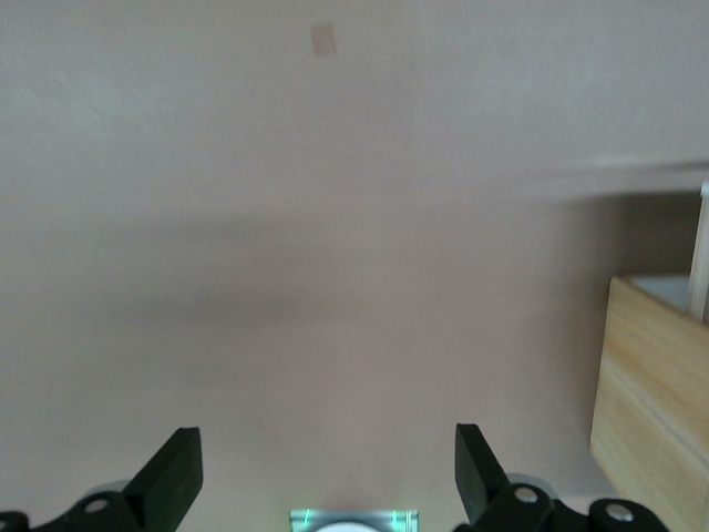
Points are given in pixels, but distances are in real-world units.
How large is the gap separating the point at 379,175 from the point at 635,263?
0.327 meters

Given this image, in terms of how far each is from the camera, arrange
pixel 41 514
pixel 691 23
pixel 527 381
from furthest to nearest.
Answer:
1. pixel 41 514
2. pixel 527 381
3. pixel 691 23

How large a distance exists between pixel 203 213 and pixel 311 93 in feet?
0.629

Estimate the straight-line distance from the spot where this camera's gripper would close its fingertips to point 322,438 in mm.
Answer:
479

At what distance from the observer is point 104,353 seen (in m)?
0.584

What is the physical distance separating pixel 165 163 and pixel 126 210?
7.9 cm

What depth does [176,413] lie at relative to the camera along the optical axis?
0.607 metres

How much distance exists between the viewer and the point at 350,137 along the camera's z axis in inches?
19.17

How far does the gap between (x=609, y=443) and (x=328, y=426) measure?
1.192 feet

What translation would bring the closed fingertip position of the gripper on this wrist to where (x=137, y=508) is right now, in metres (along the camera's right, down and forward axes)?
(-0.047, 0.000, -0.053)

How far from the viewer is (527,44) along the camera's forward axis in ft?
1.479

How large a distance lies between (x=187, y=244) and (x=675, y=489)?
23.04 inches

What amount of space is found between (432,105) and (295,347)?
34.2 centimetres

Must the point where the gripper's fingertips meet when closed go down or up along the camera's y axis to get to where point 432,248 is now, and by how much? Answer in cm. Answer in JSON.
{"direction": "up", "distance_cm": 8.9}

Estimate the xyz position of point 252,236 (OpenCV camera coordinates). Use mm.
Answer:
(-130, -42, 526)

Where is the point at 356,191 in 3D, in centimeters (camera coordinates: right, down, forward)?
(-0.2, -9.3, 50.4)

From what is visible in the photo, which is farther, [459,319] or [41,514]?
[41,514]

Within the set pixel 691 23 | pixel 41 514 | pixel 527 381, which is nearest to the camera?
pixel 691 23

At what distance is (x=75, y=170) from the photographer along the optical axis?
1.680 ft

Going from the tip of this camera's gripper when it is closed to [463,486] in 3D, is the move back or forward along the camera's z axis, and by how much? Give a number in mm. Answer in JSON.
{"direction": "back", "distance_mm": 26}

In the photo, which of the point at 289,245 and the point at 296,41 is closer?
the point at 296,41

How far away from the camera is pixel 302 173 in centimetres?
50.1

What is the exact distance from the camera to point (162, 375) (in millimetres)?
590

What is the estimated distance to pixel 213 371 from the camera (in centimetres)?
58.4

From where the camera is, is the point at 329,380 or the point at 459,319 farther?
the point at 329,380

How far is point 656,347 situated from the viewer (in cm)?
44.2

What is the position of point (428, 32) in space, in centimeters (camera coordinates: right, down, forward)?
(7.4, -25.2, 45.2)
